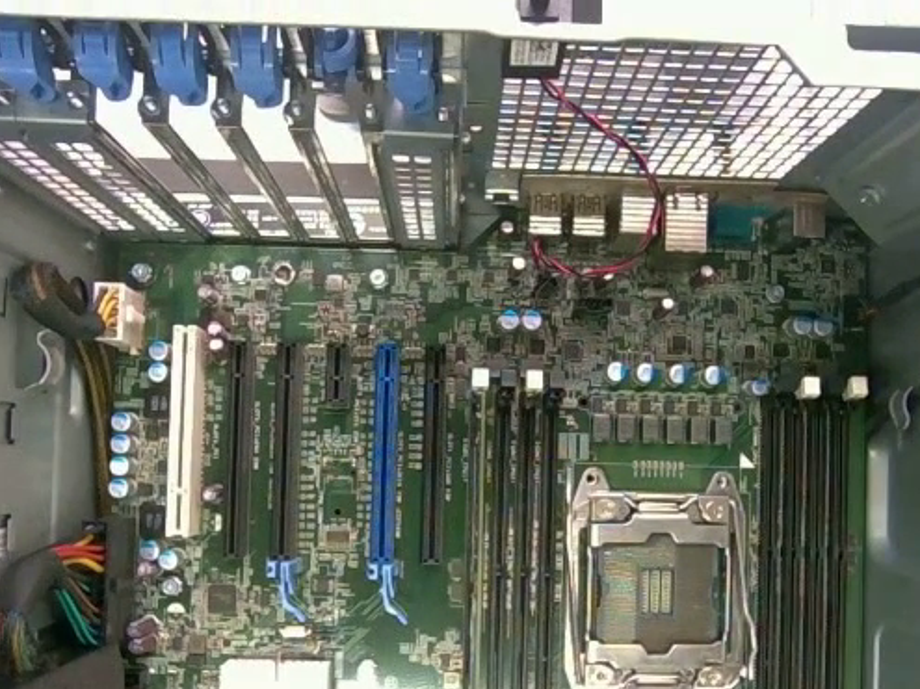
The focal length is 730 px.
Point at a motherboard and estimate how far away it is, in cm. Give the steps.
Position in the image: (420, 476)
Opposite edges: (144, 540), (864, 527)
Size in pixels = √((864 − 144)² + (540 − 527)²) = 720 px
Physical size ≈ 30.9 cm
Distance from the camera = focal length × physical size ÷ size in pixels = 730 × 30.9 ÷ 720 = 31.3 cm
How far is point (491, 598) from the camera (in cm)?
31.1
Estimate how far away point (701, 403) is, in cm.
31.7
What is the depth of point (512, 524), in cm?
31.2
